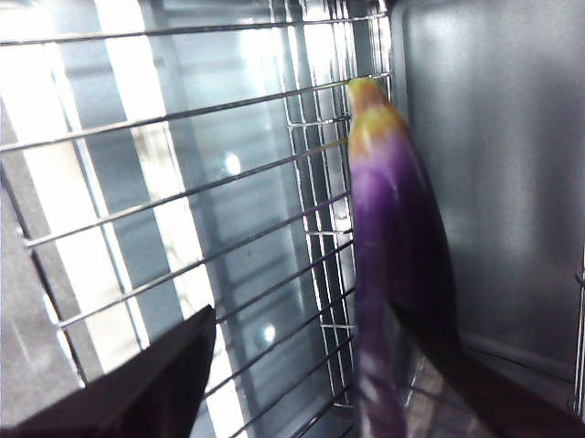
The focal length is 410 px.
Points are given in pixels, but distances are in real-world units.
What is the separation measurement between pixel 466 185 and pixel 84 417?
0.25 m

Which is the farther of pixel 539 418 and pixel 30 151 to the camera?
pixel 30 151

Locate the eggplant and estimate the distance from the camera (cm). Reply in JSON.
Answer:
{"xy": [398, 274], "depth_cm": 12.0}

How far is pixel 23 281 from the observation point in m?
0.16

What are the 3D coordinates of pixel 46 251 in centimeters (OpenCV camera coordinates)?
(-10.3, 1.4, 16.8)

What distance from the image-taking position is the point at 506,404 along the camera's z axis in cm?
7.0

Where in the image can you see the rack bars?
[228, 182]

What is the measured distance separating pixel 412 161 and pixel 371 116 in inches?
0.71

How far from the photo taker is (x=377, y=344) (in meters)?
0.12

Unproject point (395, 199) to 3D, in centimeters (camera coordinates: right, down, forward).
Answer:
(2.8, -0.5, 11.9)

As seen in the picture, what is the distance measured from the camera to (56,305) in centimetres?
17.3

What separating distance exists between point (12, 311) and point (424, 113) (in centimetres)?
24.4

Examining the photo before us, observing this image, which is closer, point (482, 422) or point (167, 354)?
point (482, 422)

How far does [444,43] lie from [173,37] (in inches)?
6.19

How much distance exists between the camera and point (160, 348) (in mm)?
94

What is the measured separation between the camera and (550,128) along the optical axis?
233 millimetres

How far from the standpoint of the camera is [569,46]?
0.713 ft

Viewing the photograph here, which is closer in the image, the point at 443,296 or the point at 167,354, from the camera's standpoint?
the point at 167,354

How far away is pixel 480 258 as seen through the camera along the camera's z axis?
0.28 m
